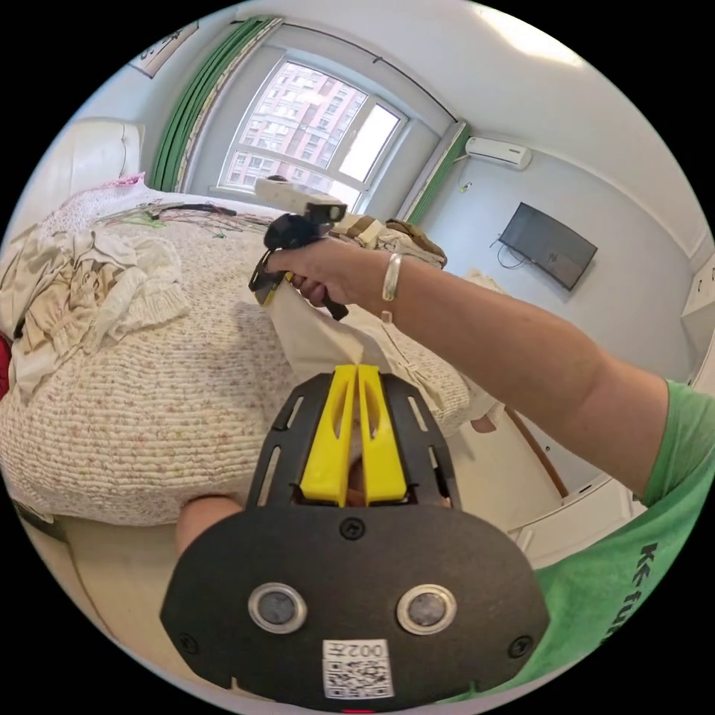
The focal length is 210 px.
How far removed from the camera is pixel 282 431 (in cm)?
7.9

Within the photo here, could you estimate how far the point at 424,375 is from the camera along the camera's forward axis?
538mm

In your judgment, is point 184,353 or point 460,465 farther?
point 460,465

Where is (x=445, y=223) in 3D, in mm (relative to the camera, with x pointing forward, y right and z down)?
(2352, 1145, -1921)

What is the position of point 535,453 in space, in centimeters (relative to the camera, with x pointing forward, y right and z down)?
(182.5, 202.7, 102.0)

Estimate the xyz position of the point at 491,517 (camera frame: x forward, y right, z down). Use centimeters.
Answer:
(103.9, 87.9, 101.6)

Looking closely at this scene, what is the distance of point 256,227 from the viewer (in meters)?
0.861

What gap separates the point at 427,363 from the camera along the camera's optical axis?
595mm

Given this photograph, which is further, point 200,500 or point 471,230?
point 471,230

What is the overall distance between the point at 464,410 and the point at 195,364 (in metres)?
0.711

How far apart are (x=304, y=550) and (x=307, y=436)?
43 millimetres

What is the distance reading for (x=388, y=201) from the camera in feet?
7.899

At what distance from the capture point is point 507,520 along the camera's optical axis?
1.058m

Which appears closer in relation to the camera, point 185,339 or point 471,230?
point 185,339

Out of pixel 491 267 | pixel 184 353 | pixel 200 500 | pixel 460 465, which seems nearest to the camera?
pixel 200 500

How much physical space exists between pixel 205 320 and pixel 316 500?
417mm

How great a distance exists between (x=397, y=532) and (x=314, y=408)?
2.35 inches

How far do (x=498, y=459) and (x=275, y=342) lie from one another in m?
1.928

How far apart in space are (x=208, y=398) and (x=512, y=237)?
2702mm

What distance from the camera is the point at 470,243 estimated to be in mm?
2126

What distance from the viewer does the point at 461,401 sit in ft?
1.917

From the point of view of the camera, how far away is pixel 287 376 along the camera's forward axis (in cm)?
33.9

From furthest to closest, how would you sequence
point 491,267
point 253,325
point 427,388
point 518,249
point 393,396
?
point 491,267
point 518,249
point 427,388
point 253,325
point 393,396
